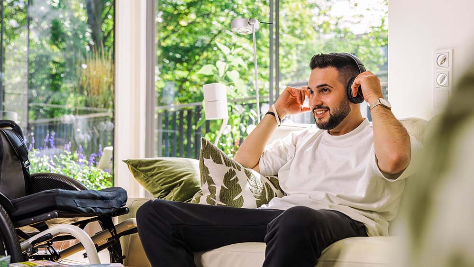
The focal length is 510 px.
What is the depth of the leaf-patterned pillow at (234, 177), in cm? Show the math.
Edge pixels: (194, 195), (284, 195)
Actual size ≈ 35.1 cm
Size in the image = 284 - 194 = 90 px
Depth = focal length · actual size / size in the image = 510 · 35.1 / 90 = 198.9 cm
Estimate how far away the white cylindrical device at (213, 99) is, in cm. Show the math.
Edge pixels: (214, 83), (216, 119)
Actual size ≈ 21.9 cm
Size in the image = √((216 - 214)² + (119 - 83)²) = 36 px
Depth = focal length · actual size / size in the image = 510 · 21.9 / 36 = 310.2 cm
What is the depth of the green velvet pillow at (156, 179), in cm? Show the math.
Edge pixels: (122, 161), (198, 161)
Actual size ≈ 34.7 cm
Size in the image = 198 - 122 = 76 px
Depth = focal length · actual size / size in the image = 510 · 34.7 / 76 = 232.9 cm
